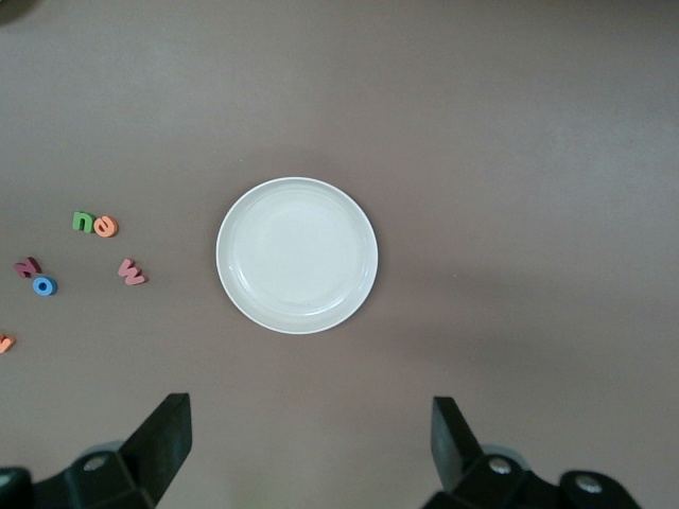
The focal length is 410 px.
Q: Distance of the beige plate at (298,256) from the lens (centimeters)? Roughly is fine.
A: 53
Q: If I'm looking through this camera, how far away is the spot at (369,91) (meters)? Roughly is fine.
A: 0.49
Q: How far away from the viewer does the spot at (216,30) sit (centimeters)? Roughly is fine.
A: 47
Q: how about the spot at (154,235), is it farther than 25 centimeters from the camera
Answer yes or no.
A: yes
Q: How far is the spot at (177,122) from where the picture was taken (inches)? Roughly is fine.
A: 19
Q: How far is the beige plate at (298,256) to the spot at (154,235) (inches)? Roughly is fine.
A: 7
